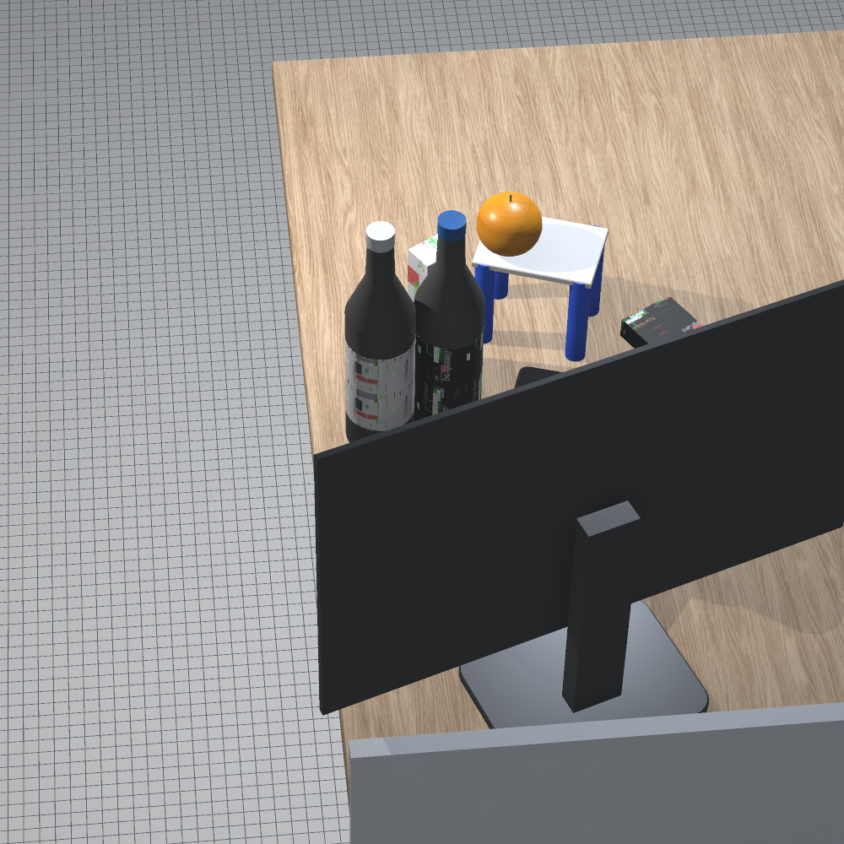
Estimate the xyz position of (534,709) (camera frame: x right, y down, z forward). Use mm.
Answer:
(114, 291, 2710)

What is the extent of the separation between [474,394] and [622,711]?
0.421 meters

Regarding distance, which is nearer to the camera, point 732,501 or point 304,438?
point 732,501

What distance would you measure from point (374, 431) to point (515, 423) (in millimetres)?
559

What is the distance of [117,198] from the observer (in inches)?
167.48

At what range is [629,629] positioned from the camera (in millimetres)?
2784

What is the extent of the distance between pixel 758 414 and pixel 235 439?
1.472 meters

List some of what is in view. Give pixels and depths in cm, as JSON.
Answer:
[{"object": "bottle", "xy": [448, 326], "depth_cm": 284.4}]

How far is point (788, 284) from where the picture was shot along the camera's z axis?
316.3cm

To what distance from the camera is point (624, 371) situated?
241.1 cm

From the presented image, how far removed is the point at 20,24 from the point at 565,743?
2526 mm

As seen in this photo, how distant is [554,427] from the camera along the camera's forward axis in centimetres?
242.1

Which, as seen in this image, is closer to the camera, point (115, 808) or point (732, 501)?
point (732, 501)

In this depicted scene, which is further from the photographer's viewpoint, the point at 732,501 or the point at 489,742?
the point at 732,501

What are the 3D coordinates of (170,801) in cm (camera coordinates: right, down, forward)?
(-32.3, 48.8, 345.0)

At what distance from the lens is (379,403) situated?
9.521ft

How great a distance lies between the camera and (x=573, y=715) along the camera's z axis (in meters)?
2.706

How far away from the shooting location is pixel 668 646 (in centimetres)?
277.0
